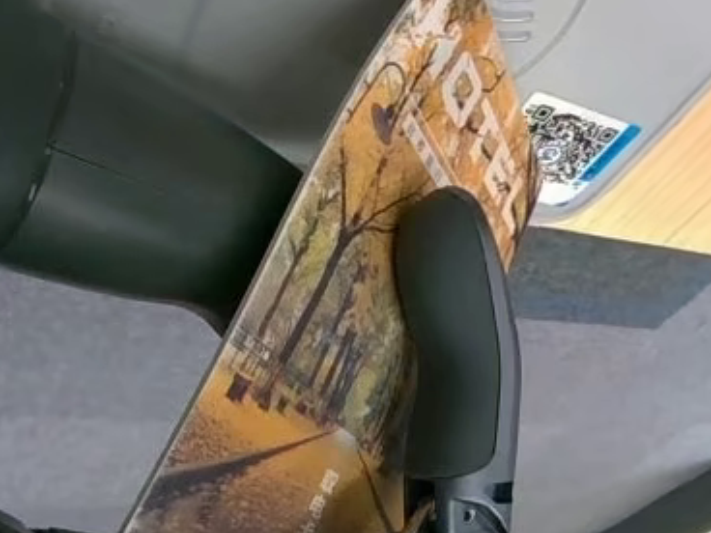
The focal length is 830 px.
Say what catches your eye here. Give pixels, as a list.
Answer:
- picture-printed card (358, 304)

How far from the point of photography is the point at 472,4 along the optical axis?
0.118m

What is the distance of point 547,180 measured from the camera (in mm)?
152

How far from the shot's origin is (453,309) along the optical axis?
0.122m

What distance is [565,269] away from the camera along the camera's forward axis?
5.421ft

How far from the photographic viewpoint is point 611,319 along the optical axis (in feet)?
6.026

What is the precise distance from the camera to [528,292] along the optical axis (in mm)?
1685

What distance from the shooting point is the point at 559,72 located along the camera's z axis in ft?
0.434
